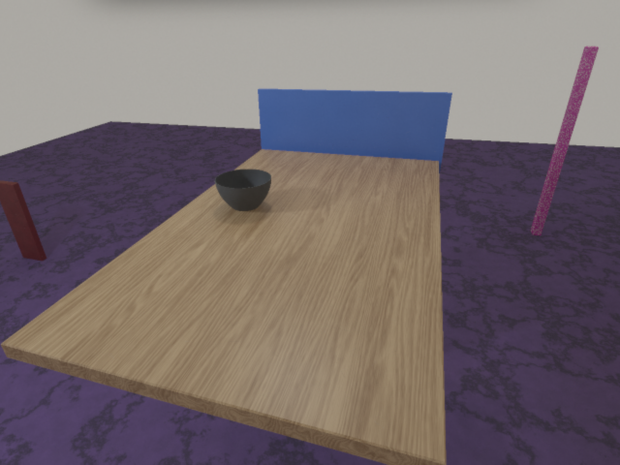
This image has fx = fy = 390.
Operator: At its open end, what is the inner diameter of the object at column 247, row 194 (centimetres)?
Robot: 14
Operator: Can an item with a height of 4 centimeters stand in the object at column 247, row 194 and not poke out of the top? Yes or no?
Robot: yes
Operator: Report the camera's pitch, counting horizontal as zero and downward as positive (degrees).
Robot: 28
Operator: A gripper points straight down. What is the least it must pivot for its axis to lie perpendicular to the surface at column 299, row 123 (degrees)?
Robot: 90
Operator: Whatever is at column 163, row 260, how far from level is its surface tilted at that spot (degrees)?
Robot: 0
